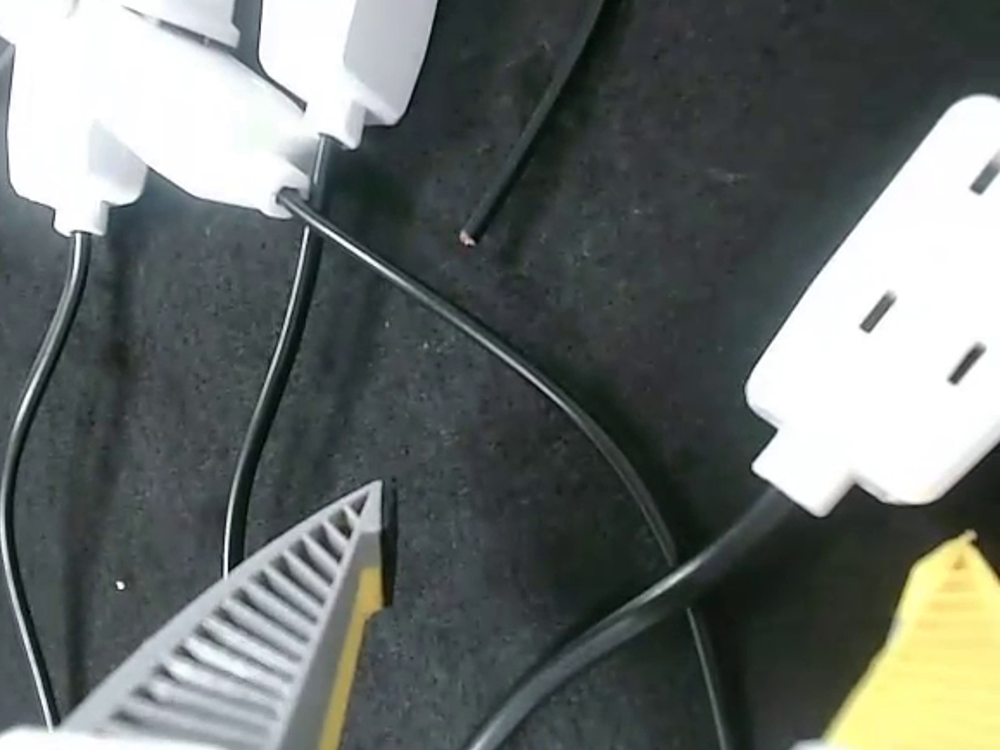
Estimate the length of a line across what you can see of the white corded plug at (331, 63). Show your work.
Real span ≈ 3.2 cm
Opposite edges: (261, 63), (422, 63)
Span in the image = 422 - 261 = 161 px
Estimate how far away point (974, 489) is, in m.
0.115
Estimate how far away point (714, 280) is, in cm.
13.2
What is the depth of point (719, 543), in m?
0.125
